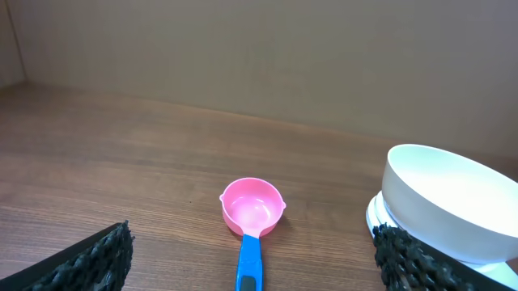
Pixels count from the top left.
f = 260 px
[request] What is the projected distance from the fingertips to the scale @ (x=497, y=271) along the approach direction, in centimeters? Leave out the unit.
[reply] 13
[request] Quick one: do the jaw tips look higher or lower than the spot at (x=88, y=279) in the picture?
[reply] higher
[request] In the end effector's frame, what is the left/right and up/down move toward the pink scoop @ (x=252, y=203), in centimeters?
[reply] left by 1, down by 15
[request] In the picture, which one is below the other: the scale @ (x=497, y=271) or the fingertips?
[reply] the scale @ (x=497, y=271)
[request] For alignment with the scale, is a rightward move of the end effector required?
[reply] yes
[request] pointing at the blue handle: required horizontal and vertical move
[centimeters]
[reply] left by 1, down by 15
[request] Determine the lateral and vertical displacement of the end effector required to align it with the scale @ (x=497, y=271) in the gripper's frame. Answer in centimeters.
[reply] right by 27, down by 19
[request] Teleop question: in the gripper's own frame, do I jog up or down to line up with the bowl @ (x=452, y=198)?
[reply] down
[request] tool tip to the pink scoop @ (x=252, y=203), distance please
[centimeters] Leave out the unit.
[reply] 25
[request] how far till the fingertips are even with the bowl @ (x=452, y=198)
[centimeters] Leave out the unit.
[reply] 23
